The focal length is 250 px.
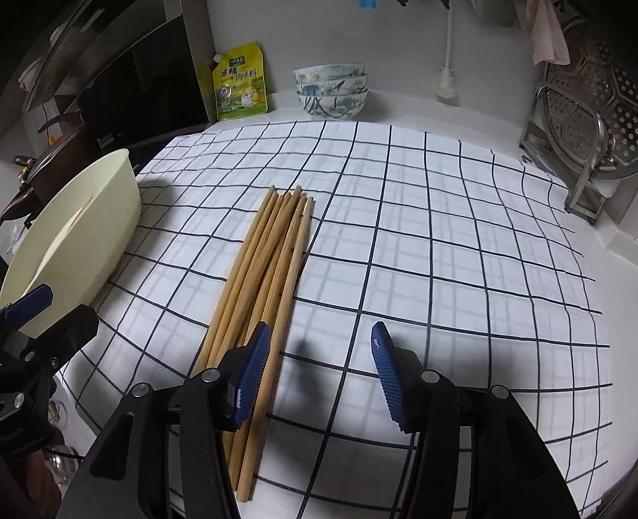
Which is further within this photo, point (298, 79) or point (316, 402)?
point (298, 79)

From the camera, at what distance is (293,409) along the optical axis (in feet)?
0.397

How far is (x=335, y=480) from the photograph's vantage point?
0.094m

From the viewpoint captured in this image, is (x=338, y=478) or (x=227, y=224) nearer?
(x=338, y=478)

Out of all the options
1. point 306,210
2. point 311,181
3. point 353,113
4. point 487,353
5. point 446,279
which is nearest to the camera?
point 487,353

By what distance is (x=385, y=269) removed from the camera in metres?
0.173

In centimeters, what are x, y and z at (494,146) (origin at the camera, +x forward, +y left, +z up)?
(32.0, -31.9, 23.0)

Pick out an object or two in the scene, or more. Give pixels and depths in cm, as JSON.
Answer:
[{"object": "checked cloth", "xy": [438, 248], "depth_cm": 18.1}]

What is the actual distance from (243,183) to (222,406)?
0.242 m

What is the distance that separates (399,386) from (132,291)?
0.737 ft

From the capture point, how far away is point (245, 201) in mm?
234

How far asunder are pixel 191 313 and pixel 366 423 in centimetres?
13.9

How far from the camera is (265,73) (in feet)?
1.241

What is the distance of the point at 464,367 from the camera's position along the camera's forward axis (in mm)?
124

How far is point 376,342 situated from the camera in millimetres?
115

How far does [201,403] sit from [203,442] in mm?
16

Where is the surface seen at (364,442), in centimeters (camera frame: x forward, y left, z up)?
(10.7, -2.4, -9.1)

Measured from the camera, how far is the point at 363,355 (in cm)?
13.7
